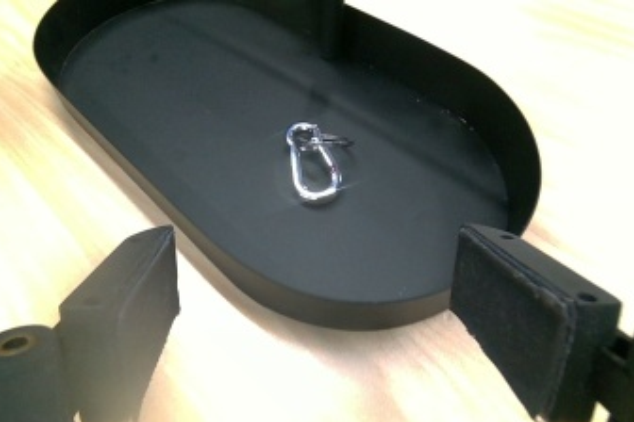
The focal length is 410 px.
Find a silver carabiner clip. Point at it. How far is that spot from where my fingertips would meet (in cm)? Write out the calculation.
Where the fingertips would meet: at (311, 249), depth ≈ 11.2 cm
Silver carabiner clip: at (304, 138), depth ≈ 21.6 cm
Forward = object depth - fingertip depth = 21.6 - 11.2 = 10.4 cm
Right of the fingertips ≈ 0.5 cm
Down from the fingertips ≈ -5.2 cm
Straight-line distance = √(forward² + right² + down²) = √(10.4² + 0.5² + (-5.2)²) = 11.6 cm
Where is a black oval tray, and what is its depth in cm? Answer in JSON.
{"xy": [185, 80], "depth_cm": 25.1}
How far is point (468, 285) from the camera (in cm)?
9.4
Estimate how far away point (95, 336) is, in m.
0.066
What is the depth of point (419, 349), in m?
0.155
